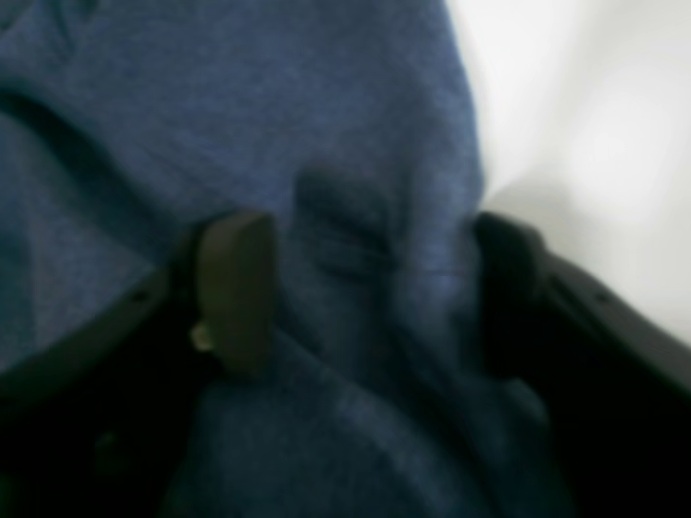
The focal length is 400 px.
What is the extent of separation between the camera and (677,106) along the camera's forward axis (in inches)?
3.70

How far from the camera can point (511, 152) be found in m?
0.111

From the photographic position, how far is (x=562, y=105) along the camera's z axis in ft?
0.349

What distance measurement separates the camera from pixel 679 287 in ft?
0.301

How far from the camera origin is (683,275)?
0.092 meters

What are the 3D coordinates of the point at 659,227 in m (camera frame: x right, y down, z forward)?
(0.080, -0.008, 0.094)

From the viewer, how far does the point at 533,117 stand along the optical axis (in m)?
0.110

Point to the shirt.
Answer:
[357, 237]

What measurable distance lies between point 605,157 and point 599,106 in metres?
0.015

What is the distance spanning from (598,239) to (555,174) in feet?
0.069

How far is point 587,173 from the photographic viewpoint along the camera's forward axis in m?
0.102

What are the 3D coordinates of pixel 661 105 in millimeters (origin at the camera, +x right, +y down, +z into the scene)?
(81, -40, 95)

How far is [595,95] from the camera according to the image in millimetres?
103
